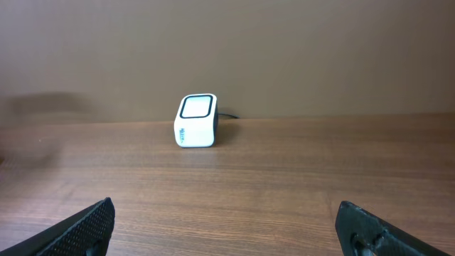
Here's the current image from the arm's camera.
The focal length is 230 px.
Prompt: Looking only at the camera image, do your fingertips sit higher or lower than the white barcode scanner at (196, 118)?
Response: The fingertips are lower in the camera image.

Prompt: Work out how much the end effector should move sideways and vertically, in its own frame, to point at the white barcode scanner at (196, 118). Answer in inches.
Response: The gripper should go 2.6 in left and 4.9 in down.

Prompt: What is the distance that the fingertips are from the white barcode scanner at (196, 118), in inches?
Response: The gap is 16.8 in.

